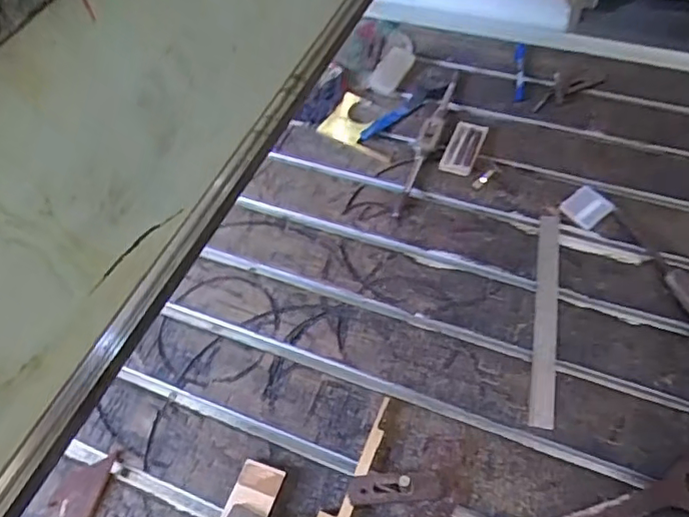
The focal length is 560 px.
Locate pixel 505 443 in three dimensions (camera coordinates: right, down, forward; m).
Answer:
(0.181, 0.208, 0.622)

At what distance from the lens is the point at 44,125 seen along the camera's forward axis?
29.6cm

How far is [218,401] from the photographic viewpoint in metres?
0.695

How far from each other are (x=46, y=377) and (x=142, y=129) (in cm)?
16.0

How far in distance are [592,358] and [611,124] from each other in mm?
417

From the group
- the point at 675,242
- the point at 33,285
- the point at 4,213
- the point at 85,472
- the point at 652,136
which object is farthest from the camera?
the point at 652,136

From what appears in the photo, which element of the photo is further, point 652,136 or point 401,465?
point 652,136

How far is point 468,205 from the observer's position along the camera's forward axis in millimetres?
814

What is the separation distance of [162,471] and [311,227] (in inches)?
14.68

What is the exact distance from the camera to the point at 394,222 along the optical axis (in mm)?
806

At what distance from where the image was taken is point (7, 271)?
30.2 cm

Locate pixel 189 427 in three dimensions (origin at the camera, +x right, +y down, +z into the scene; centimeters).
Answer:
(-18.4, 20.2, 68.4)

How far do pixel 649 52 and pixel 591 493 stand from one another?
31.18 inches

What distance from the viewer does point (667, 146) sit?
844 mm

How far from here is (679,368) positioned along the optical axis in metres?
0.635

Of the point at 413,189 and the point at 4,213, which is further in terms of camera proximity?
the point at 413,189

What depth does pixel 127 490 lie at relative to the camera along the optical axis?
0.650 metres

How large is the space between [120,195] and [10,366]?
114 mm

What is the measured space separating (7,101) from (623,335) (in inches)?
26.09

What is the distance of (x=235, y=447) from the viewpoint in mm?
662

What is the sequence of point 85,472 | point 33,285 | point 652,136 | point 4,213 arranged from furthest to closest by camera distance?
point 652,136 > point 85,472 > point 33,285 > point 4,213

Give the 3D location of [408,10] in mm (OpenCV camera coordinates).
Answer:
(130, -504, 1136)

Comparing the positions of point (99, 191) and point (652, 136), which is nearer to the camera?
point (99, 191)
